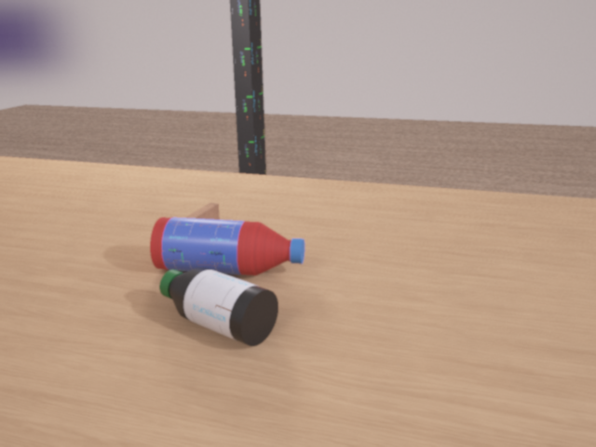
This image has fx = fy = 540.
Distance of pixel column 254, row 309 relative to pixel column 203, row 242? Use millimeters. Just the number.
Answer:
157
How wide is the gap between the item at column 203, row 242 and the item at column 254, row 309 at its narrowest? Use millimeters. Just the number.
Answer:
46
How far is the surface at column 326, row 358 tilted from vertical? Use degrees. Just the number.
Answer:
90
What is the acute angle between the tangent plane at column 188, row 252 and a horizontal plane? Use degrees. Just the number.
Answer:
83
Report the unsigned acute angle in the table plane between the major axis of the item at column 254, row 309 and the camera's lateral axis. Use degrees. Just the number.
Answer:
36
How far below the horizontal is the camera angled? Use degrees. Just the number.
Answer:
21
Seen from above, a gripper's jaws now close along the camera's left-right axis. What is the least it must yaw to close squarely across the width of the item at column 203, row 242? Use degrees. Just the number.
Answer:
80
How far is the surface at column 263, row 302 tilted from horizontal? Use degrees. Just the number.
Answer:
90
